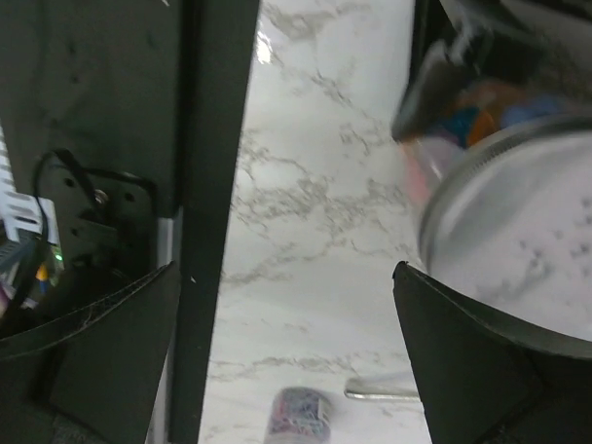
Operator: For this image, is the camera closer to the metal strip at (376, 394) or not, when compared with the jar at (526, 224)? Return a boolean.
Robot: False
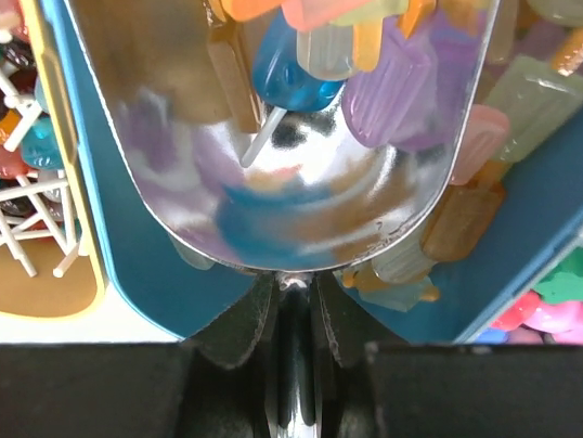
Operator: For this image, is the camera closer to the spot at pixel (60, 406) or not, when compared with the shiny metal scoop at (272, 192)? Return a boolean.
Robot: True
